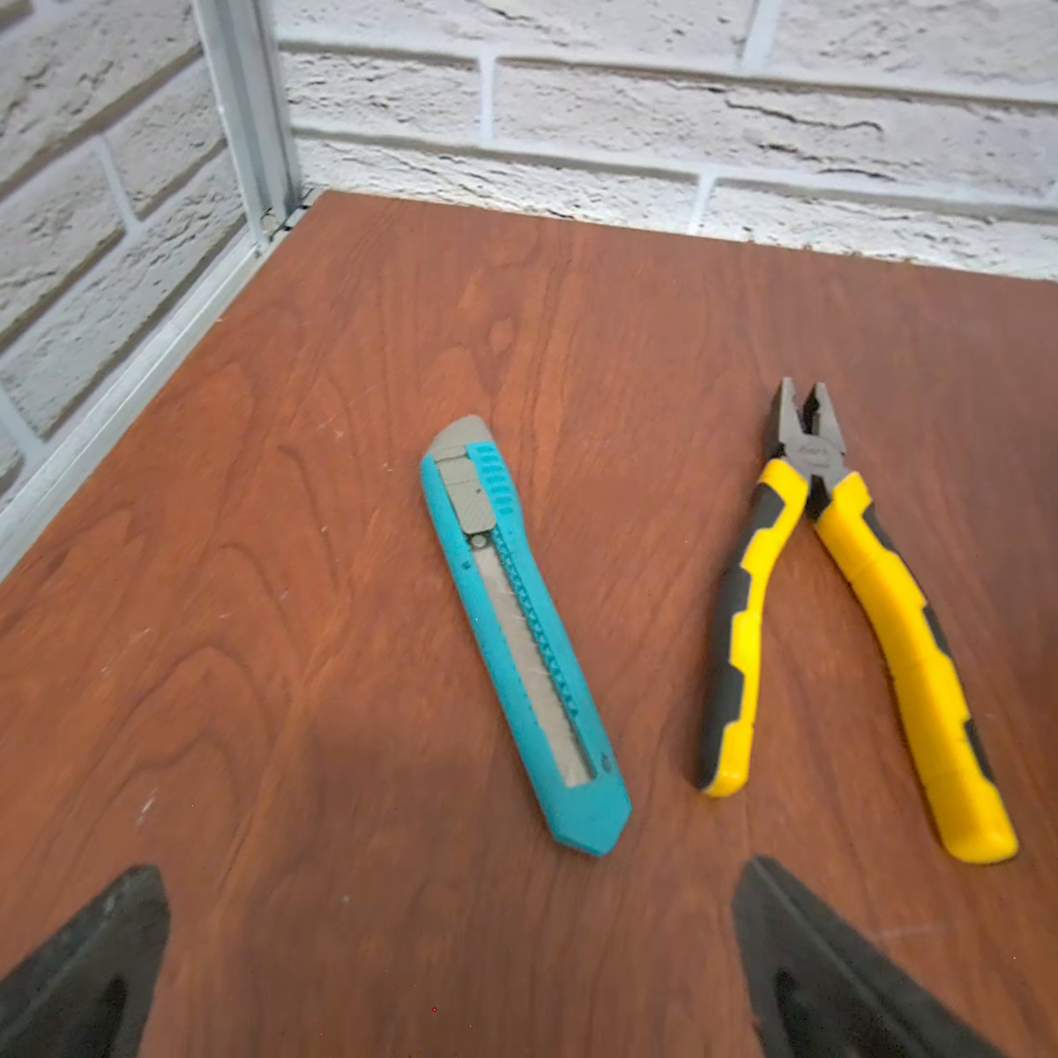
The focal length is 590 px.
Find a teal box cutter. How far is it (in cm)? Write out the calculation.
Position in the image: (524, 648)
Edges: (445, 429), (603, 853)
Size in the image = √((603 − 445)² + (853 − 429)²) = 452 px
Actual size ≈ 15.3 cm
Distance = focal length × actual size / size in the image = 590 × 15.3 / 452 = 20.0 cm
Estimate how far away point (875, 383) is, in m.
0.278
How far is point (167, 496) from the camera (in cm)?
24.7
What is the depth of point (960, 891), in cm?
15.8
